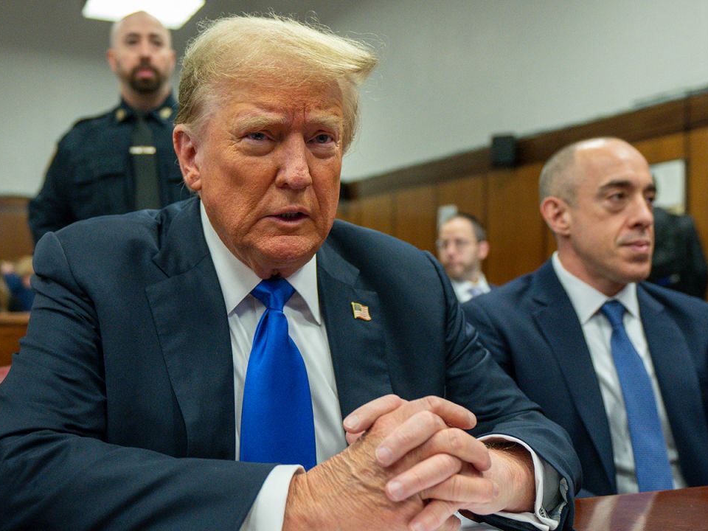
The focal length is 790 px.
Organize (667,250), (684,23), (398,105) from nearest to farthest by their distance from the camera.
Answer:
(667,250) < (684,23) < (398,105)

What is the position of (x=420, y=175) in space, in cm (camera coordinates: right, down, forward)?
(87, -118, 1032)

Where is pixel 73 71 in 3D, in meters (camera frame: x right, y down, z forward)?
(-4.36, -3.01, 12.19)

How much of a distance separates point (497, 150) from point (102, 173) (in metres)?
6.39

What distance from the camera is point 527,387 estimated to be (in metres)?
1.95

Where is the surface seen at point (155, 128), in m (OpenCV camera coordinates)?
(-0.74, -0.51, 2.93)

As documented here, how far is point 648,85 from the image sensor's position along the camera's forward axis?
708 centimetres

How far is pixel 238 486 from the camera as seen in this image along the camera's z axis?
1.03 metres

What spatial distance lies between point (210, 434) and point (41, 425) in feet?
0.84

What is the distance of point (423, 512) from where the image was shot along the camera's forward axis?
1.05 metres

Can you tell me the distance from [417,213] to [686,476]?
28.4 feet

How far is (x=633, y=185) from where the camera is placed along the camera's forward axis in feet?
7.55

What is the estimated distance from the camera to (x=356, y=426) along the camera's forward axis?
1.09 metres

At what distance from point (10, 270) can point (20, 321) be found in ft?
27.2

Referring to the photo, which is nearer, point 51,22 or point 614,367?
point 614,367

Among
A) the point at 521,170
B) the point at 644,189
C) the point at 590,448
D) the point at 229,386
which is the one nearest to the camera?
the point at 229,386

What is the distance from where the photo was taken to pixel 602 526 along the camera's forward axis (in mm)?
1092

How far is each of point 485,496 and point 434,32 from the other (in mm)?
9213

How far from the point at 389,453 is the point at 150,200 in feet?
6.46

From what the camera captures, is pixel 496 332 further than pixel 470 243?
No

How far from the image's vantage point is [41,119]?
1206cm

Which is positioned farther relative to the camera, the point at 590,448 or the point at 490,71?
the point at 490,71

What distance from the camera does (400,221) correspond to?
11.0m
